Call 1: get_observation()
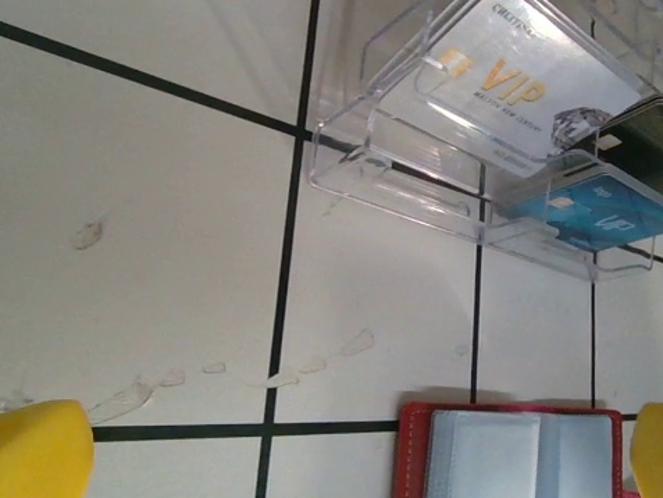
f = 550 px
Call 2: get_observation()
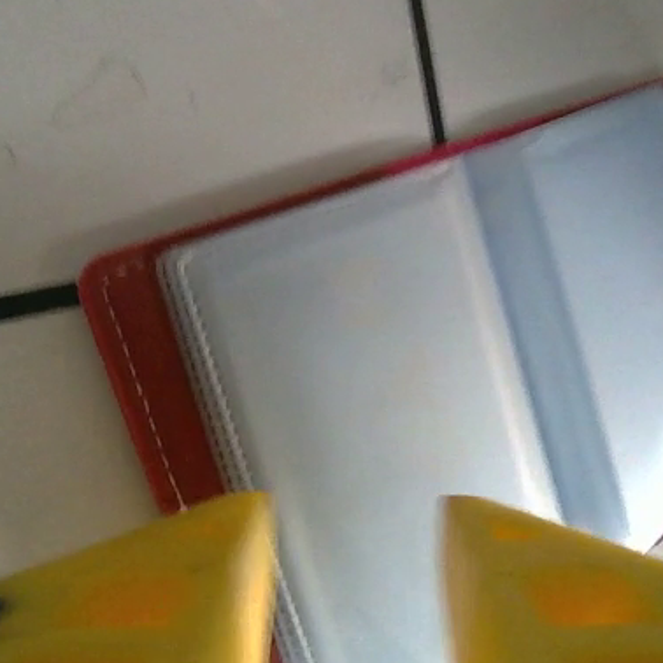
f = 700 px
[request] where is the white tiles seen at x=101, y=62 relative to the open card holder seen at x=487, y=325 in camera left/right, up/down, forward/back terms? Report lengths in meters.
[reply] left 0.064 / up 0.042 / back 0.023
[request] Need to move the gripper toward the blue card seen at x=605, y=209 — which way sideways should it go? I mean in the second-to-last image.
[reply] right
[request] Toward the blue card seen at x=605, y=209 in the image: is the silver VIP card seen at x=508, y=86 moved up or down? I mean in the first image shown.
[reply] down
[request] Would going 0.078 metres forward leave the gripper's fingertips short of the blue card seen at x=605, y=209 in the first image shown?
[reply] Yes.
